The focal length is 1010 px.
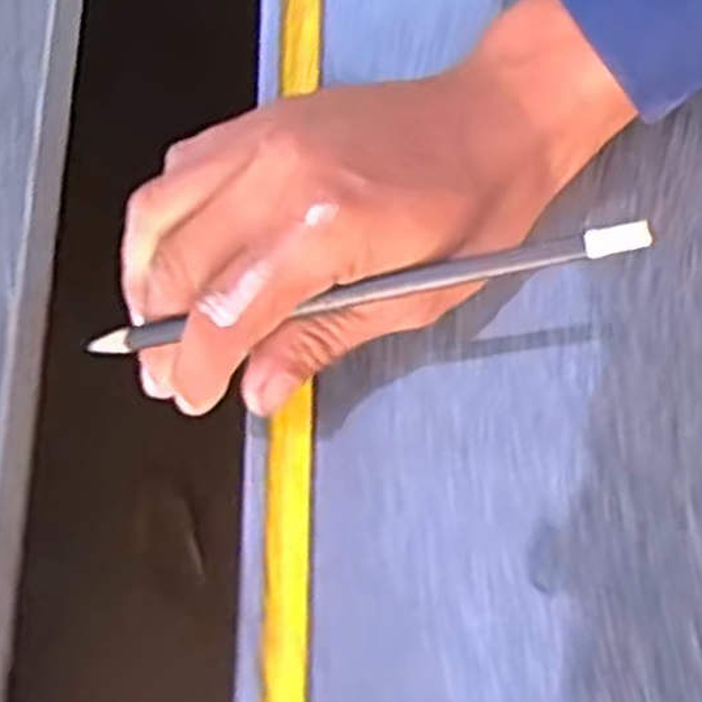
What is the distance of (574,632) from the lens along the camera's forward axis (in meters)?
0.316

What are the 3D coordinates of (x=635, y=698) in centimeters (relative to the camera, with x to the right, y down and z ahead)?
(8.9, 10.8, 30.8)

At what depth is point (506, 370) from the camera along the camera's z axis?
13.28 inches

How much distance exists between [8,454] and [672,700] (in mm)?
226

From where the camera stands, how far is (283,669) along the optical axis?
1.090ft

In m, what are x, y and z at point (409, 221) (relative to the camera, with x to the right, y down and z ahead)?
(0.018, -0.037, 0.289)

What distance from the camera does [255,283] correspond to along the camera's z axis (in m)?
0.286

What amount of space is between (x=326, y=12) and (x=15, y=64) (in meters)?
0.111

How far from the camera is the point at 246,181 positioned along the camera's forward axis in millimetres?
297

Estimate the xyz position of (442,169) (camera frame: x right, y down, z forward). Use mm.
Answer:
(27, -53, 294)

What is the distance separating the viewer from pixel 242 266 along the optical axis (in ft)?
0.949

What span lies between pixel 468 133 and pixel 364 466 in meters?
0.114

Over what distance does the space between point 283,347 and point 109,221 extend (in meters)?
0.342

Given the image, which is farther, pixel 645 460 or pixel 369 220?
pixel 645 460

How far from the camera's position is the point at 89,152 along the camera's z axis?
60.2 centimetres

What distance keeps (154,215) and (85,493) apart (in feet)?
1.146

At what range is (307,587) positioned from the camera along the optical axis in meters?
0.337

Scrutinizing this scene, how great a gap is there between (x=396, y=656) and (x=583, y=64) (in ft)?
0.633

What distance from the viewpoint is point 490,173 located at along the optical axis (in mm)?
299
